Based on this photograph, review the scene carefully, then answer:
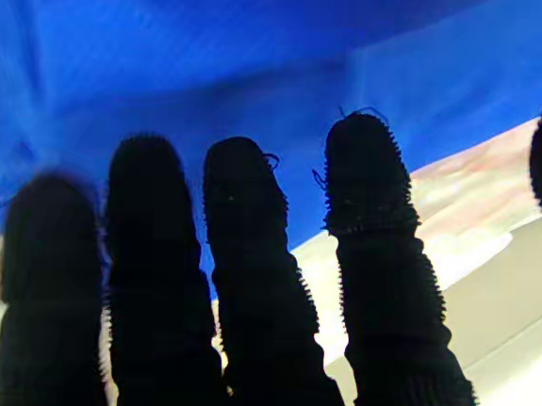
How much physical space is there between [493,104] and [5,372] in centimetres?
23.0

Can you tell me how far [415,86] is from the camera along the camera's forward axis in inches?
8.23

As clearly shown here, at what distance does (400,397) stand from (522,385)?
0.35 m

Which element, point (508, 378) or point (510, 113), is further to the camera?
point (508, 378)

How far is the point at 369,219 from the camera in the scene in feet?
0.36

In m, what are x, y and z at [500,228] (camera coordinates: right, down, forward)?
(0.190, 0.021, 0.424)

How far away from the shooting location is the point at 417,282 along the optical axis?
10.4cm

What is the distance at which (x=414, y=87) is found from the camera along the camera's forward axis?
210mm

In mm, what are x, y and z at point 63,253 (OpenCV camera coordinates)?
(-37, 9, 93)

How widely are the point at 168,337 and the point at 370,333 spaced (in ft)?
0.13

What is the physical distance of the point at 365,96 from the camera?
201 mm

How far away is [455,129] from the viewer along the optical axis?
0.25m

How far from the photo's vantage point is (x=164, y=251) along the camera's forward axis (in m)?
0.10

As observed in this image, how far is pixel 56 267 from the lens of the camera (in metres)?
0.09

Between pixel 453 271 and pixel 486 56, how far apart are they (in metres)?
0.27

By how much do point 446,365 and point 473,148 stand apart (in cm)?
20.7

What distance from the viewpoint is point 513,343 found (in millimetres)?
393

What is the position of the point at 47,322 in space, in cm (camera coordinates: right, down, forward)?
(-3.9, 2.1, 8.9)

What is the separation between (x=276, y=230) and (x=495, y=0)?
0.13m

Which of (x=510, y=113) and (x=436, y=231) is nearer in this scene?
(x=510, y=113)
